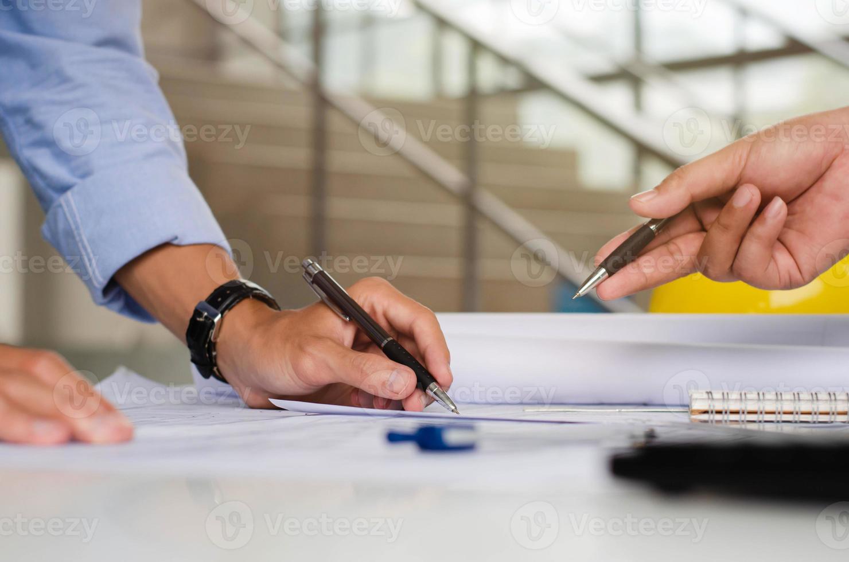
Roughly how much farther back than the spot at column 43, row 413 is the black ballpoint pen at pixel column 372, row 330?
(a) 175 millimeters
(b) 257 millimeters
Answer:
(a) 175 millimeters
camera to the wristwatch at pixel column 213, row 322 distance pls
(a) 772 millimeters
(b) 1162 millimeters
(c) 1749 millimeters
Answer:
(a) 772 millimeters
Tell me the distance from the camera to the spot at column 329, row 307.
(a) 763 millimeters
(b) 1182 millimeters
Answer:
(a) 763 millimeters
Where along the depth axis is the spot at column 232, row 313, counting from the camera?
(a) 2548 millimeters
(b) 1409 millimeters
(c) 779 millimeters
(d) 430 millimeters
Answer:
(c) 779 millimeters
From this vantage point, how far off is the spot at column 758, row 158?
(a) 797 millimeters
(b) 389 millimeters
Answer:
(a) 797 millimeters
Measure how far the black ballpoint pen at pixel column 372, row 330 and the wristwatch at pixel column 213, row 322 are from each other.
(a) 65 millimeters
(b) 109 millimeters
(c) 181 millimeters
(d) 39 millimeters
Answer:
(b) 109 millimeters
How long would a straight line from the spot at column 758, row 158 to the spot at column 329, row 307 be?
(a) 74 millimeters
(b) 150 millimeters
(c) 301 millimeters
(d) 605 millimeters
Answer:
(c) 301 millimeters
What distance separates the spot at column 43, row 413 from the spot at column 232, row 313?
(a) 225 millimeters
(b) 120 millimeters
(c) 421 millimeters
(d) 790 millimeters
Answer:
(a) 225 millimeters
